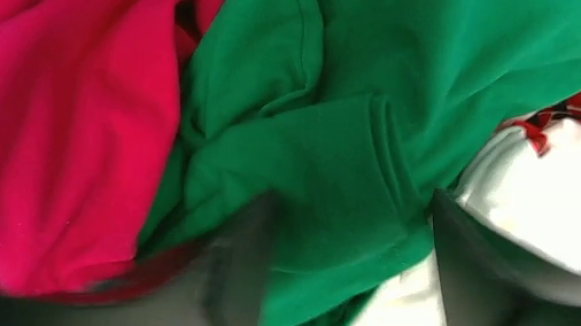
**Question:** What advance is still needed to bring the fingertips level with the green cloth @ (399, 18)?
**Answer:** 0.034 m

**Question:** Where is the green cloth left-right relative to the gripper fingers, and how far?
**Answer:** 0.015 m to the right

